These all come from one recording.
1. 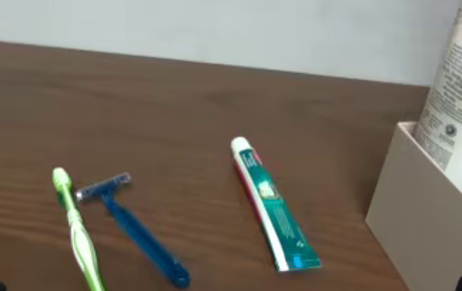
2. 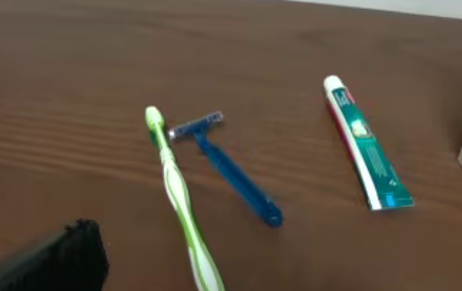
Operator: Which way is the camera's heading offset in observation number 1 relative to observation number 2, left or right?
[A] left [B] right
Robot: B
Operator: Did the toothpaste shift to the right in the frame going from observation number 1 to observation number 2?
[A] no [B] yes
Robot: B
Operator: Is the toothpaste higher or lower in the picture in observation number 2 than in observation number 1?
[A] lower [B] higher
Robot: B
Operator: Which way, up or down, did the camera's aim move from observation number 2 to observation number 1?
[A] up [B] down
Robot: A
